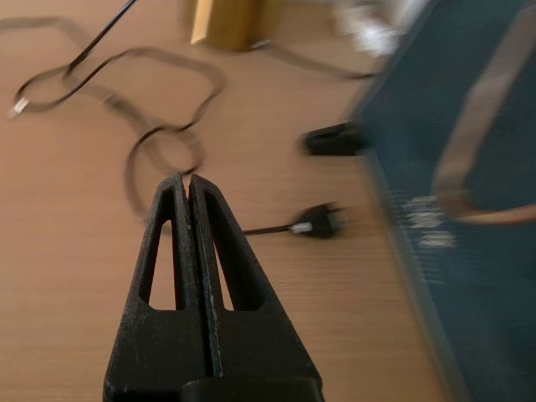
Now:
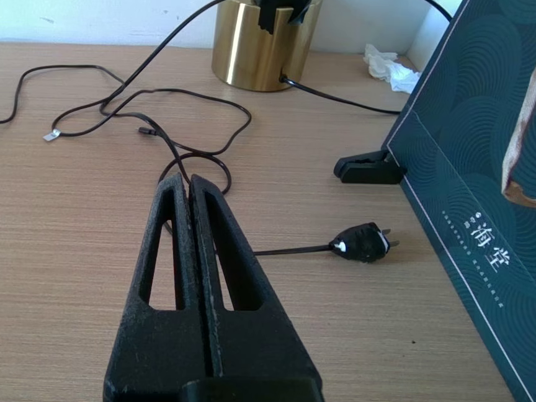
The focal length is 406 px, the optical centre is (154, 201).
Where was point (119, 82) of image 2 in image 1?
[83, 41]
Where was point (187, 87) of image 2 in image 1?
[153, 46]
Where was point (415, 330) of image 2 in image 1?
[360, 302]
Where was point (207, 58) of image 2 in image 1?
[173, 10]
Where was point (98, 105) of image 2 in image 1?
[63, 72]
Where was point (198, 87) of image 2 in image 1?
[165, 47]
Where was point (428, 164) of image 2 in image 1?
[386, 141]
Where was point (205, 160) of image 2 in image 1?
[175, 134]
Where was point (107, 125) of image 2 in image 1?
[74, 96]
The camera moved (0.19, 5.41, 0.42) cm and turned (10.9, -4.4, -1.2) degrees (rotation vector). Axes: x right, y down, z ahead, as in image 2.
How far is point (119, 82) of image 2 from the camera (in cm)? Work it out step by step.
Match in image 1: (83, 41)
Lens distortion: small
Corrected for the turn = (83, 41) rotated by (-10.9, 4.4, 1.2) degrees = (120, 125)
Shift in y = 125 - 82 = 43 px
Pixels from centre = 125 - 201 = -76 px
Depth = (focal length * move down - pixels from centre * move ahead) / shift = (406 * 5.41 - (-76) * 0.42) / 43 = (2196.46 - (-31.92)) / 43 = 2228.38 / 43 = 51.8 cm
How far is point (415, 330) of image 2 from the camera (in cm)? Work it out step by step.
Match in image 1: (360, 302)
Lens distortion: small
Corrected for the turn = (360, 302) rotated by (-10.9, 4.4, 1.2) degrees = (415, 402)
Shift in y = 402 - 330 = 72 px
Pixels from centre = 402 - 201 = 201 px
Depth = (focal length * move down - pixels from centre * move ahead) / shift = (406 * 5.41 - 201 * 0.42) / 72 = (2196.46 - 84.42) / 72 = 2112.04 / 72 = 29.3 cm
